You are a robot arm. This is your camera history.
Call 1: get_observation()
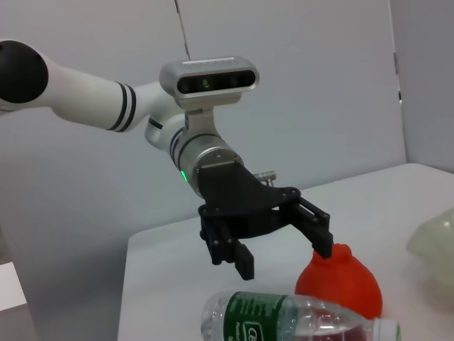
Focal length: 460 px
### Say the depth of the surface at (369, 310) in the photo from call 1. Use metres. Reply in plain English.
Approximately 0.437 metres.

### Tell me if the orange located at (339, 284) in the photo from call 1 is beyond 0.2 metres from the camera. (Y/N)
Y

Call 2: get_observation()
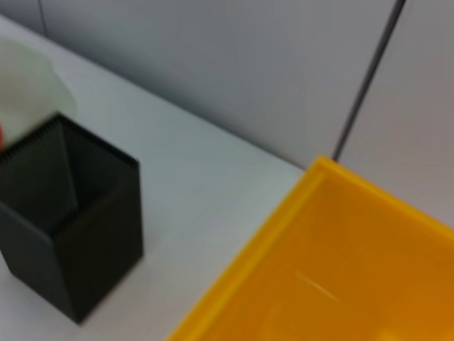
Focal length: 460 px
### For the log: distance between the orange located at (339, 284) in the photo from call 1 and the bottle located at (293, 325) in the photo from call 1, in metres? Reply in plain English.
I get 0.073 metres.

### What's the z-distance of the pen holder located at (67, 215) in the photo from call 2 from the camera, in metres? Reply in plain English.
Around 0.376 metres.

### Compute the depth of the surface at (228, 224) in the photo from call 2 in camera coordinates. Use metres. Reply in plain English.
Somewhere near 0.403 metres.

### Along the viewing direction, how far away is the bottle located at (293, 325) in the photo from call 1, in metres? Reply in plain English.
Roughly 0.393 metres.

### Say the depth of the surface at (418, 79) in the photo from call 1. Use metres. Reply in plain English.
Maybe 0.879 metres.

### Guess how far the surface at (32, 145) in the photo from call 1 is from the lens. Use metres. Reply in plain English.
The camera is 0.818 metres from the surface at (32, 145) in the photo from call 1.

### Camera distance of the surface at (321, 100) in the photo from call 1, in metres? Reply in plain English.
Approximately 0.920 metres.

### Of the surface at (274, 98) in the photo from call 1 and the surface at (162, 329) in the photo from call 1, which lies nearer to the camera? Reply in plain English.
Going with the surface at (162, 329) in the photo from call 1.

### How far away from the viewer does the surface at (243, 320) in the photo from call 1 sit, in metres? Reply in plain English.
Close to 0.407 metres.

